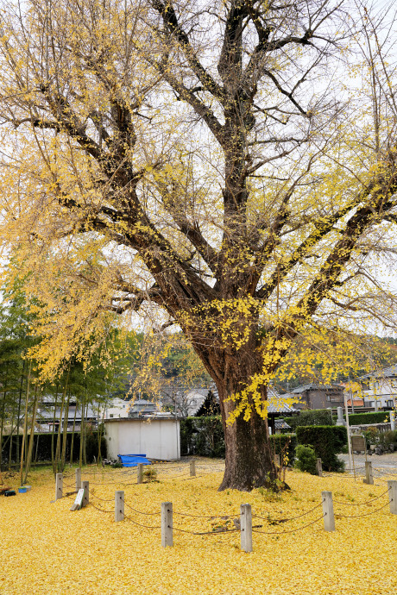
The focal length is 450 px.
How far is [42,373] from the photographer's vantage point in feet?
36.5

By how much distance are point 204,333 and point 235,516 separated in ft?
11.0

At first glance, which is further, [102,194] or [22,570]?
[102,194]

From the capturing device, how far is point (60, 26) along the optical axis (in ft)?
25.2

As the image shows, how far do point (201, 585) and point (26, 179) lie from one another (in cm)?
669

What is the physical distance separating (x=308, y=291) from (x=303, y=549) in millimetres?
4304

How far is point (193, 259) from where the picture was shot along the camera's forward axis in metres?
10.2

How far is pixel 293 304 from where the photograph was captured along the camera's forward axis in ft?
26.1

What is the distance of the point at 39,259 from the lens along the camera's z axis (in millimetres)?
8141

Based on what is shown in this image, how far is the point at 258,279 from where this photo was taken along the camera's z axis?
9336 millimetres

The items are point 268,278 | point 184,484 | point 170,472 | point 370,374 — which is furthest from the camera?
point 170,472

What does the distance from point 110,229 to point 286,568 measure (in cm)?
643

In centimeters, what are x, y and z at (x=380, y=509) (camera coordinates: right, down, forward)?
(314, 366, 773)

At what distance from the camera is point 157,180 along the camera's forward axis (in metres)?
8.55

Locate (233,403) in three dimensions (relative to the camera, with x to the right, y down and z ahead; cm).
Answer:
(72, 220, 922)

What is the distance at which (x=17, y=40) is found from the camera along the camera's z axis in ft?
23.9

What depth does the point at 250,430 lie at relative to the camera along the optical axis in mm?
9102

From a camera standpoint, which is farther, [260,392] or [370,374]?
[260,392]

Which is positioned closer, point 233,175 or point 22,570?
point 22,570

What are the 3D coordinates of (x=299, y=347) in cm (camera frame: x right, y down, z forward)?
(187, 92, 833)

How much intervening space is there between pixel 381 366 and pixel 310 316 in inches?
58.6

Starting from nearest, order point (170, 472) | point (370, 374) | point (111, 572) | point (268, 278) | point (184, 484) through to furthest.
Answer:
point (111, 572) → point (370, 374) → point (268, 278) → point (184, 484) → point (170, 472)

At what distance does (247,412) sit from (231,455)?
1376mm
